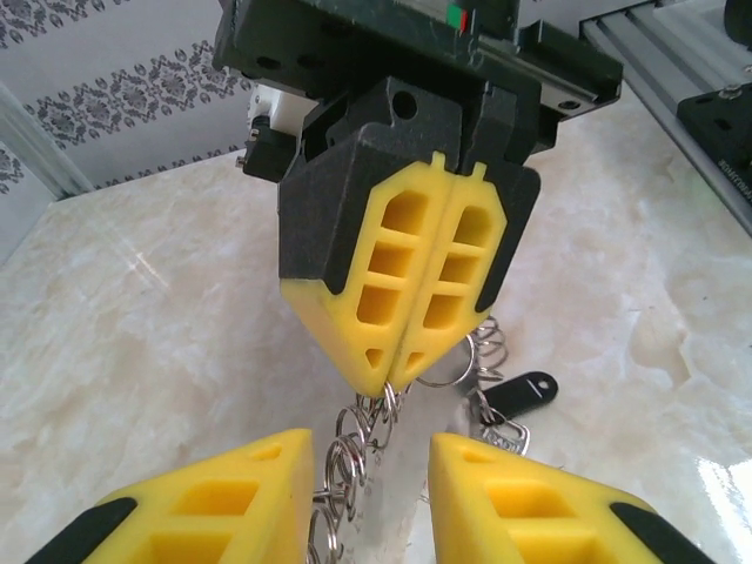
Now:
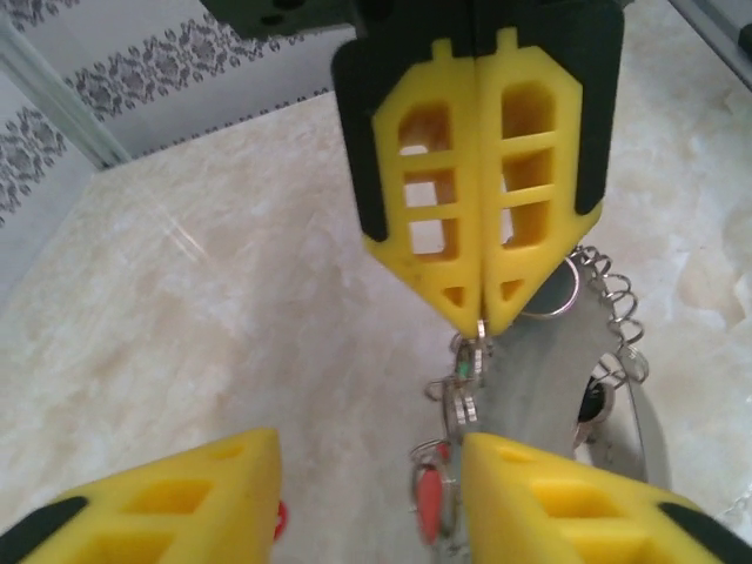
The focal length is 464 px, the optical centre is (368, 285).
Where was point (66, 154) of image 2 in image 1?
[22, 181]
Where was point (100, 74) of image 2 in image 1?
[64, 103]
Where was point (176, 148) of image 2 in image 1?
[142, 181]
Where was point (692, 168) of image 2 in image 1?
[640, 230]
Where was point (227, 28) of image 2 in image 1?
[198, 66]
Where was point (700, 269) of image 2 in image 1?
[650, 329]
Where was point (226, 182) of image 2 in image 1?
[193, 220]
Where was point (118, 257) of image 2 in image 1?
[76, 294]
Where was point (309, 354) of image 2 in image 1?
[276, 404]
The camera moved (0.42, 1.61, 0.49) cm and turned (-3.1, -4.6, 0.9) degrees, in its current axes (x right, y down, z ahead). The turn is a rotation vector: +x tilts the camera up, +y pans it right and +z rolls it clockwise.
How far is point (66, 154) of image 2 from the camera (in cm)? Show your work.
Same point in image 1: (22, 181)
Lens distortion: small
Corrected for the turn = (22, 181) rotated by (3.1, 4.6, -0.9) degrees = (71, 166)
Parallax in y = 166 - 154 = 12 px
Pixels from centre = 166 - 285 = -119 px
Depth = (focal length · move down - pixels from centre · move ahead) / parallax = (464 · 1.61 - (-119) · 0.49) / 12 = (747.04 - (-58.31)) / 12 = 805.35 / 12 = 67.1 cm
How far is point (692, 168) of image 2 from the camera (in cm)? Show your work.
Same point in image 1: (640, 230)
Lens distortion: small
Corrected for the turn = (640, 230) rotated by (3.1, 4.6, -0.9) degrees = (694, 196)
Parallax in y = 196 - 168 = 28 px
Pixels from centre = 196 - 285 = -89 px
Depth = (focal length · move down - pixels from centre · move ahead) / parallax = (464 · 1.61 - (-89) · 0.49) / 28 = (747.04 - (-43.61)) / 28 = 790.65 / 28 = 28.2 cm
